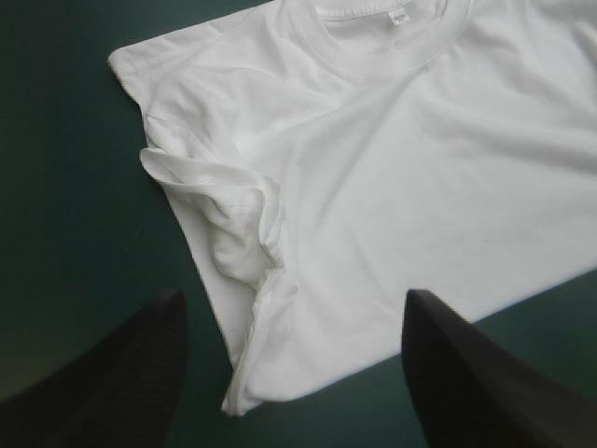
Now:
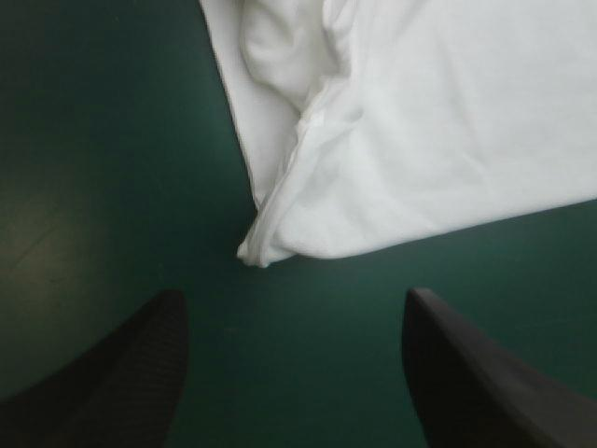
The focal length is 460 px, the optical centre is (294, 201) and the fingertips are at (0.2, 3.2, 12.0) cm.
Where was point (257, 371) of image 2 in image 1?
out of view
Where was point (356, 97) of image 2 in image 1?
[291, 279]
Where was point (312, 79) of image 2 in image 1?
[260, 270]
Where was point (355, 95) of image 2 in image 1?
[290, 277]
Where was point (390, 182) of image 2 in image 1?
[326, 333]
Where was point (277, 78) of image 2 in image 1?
[237, 273]
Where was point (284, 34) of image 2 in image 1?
[238, 242]
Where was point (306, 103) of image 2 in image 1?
[259, 287]
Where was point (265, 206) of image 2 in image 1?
[237, 368]
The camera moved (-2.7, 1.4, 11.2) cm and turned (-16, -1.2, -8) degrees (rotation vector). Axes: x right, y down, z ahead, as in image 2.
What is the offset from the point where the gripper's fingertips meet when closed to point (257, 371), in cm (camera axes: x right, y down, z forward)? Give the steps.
Same point in image 1: out of view, so can't triangulate
Depth by eye ≈ 25.8 cm
Right of the camera = (x - centre x) · depth / focal length = (257 - 294) · 25.8 / 460 = -2.1 cm
Down from the camera = (y - centre y) · depth / focal length = (371 - 201) · 25.8 / 460 = 9.5 cm
Offset = (right, down, depth) - fingertips = (-2.1, 9.5, 25.8) - (0.2, 3.2, 12.0) = (-2.3, 6.3, 13.8) cm
Between the fingers? no
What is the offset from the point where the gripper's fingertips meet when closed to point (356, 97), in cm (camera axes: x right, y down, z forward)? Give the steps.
Same point in image 1: (291, 279)
Lens distortion: small
Corrected for the turn = (291, 279) rotated by (16, 1.2, 8) degrees = (299, 150)
Parallax in x = 299 - 356 = -57 px
Pixels from centre = 299 - 294 = 5 px
Depth = (focal length · move right - pixels from centre · move ahead) / parallax = (460 · (-2.7) - 5 · 11.2) / (-57) = (-1242 - 56) / (-57) = -1298 / (-57) = 22.8 cm
Right of the camera = (x - centre x) · depth / focal length = (356 - 294) · 22.8 / 460 = 3.1 cm
Down from the camera = (y - centre y) · depth / focal length = (97 - 201) · 22.8 / 460 = -5.2 cm
Offset = (right, down, depth) - fingertips = (3.1, -5.2, 22.8) - (0.2, 3.2, 12.0) = (2.9, -8.4, 10.8) cm
Between the fingers? no
